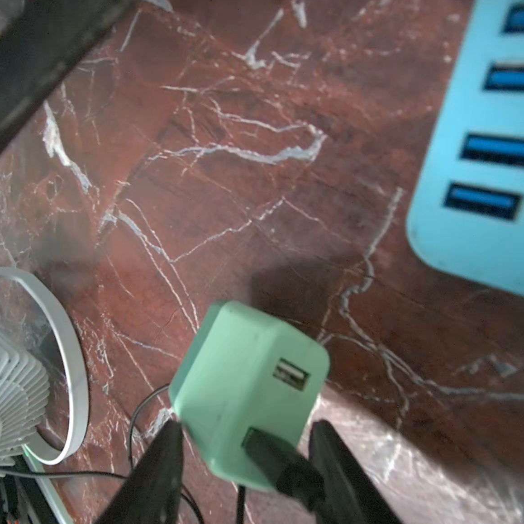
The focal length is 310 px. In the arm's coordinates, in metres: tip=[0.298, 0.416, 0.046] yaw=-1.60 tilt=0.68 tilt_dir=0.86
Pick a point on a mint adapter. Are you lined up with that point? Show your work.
Mint adapter: at (245, 390)
Going straight down, the gripper lands at: (247, 437)
Offset right in the picture: about 0.004 m
Offset up in the picture: about 0.017 m
Picture right, in the arm's axes = (cos(yaw), sin(yaw)) = (cos(-1.60), sin(-1.60)) = (-0.029, -1.000)
Picture up, in the arm's axes = (-sin(yaw), cos(yaw)) = (1.000, -0.029)
Move = offset right * picture right + offset up * picture up = 0.004 * (-0.029, -1.000) + 0.017 * (1.000, -0.029) = (0.017, -0.004) m
Target = tip + move = (0.298, 0.416) + (0.017, -0.004) = (0.315, 0.412) m
Length of the move = sqrt(0.017^2 + (-0.004)^2) = 0.017 m
Lined up (within 0.02 m)? 0.017 < 0.02, so yes
